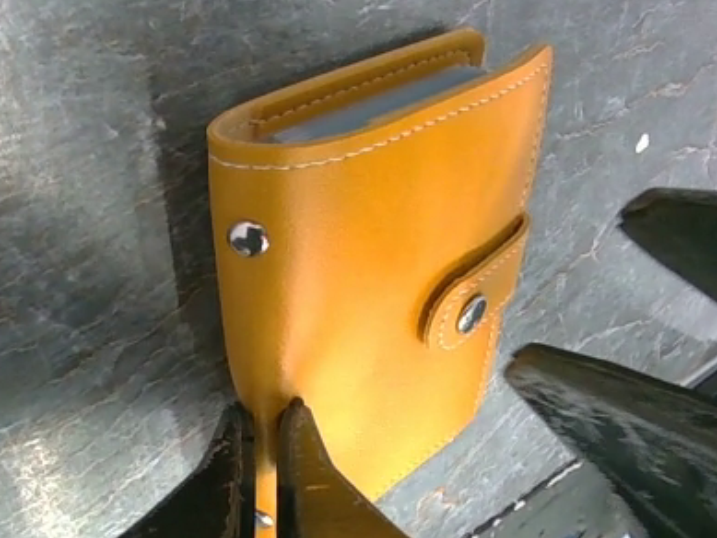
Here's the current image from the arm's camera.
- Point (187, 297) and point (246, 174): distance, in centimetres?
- 3.4 centimetres
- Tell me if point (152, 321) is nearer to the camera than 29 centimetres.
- yes
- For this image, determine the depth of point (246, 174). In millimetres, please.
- 110 millimetres
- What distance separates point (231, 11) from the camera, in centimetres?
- 11.6 centimetres
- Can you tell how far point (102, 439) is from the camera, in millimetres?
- 131 millimetres
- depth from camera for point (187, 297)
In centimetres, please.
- 13.3 centimetres
